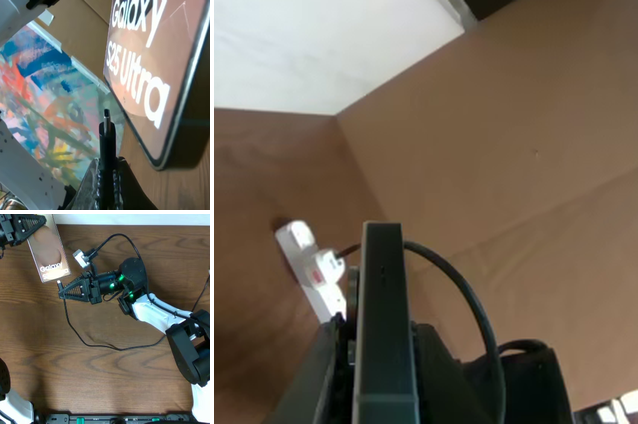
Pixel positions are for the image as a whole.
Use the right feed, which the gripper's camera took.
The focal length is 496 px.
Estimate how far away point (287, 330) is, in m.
0.65
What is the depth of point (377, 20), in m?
0.76
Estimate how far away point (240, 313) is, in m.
0.59
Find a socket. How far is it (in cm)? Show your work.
Position in the image: (310, 262)
Edges: (297, 277), (338, 256)
Span in the image = sqrt((338 - 297)^2 + (277 - 256)^2) = 46 px
Actual span ≈ 6.9 cm
Distance = focal length * actual span / span in the image = 496 * 6.9 / 46 = 74.4 cm
